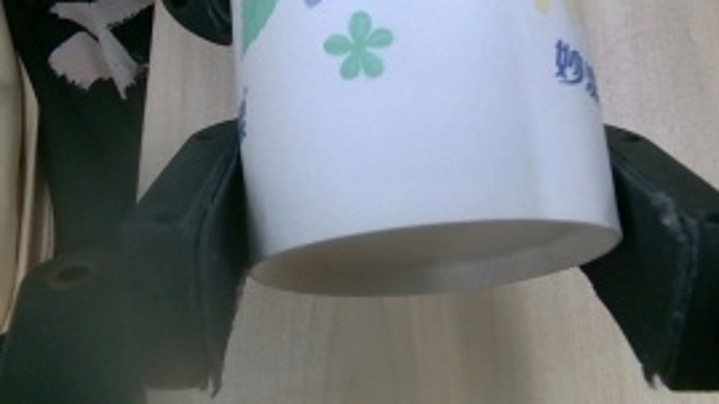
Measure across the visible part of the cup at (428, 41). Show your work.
True span: about 4.3 cm
Edges: (237, 56), (583, 29)
Span in pixels = sqrt((583 - 237)^2 + (56 - 29)^2) = 347 px
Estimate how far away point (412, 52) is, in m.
0.06
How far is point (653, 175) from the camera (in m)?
0.07
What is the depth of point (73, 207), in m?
0.27
